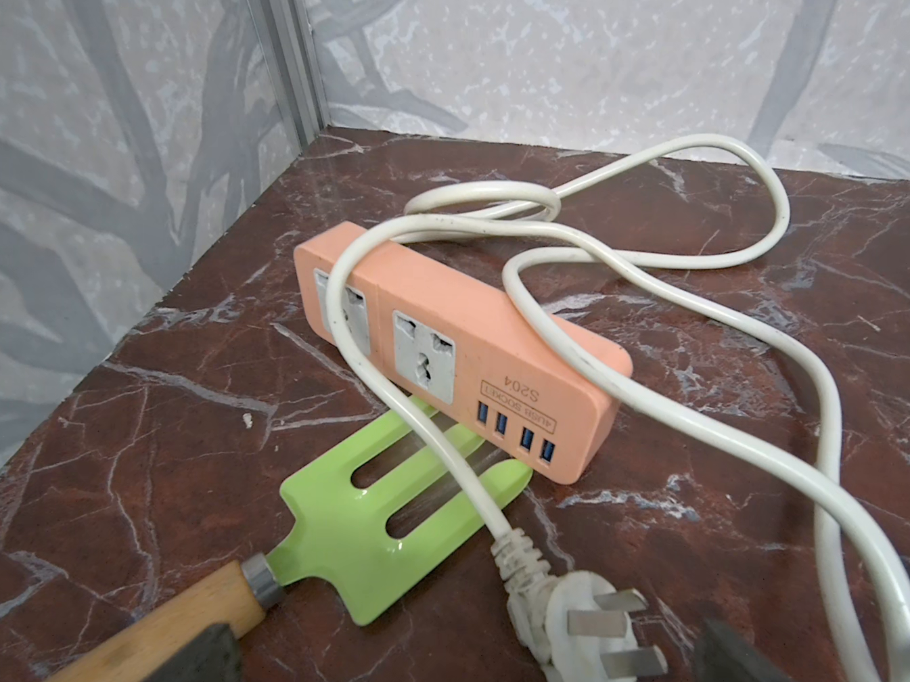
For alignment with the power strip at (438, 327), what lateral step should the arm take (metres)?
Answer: Left: 0.011 m.
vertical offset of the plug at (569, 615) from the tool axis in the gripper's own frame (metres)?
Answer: Down: 0.026 m.
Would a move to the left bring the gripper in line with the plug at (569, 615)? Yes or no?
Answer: No.
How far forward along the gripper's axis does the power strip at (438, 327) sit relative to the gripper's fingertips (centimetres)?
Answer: 11.0 cm.
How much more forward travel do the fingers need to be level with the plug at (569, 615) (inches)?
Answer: 1.1 in.
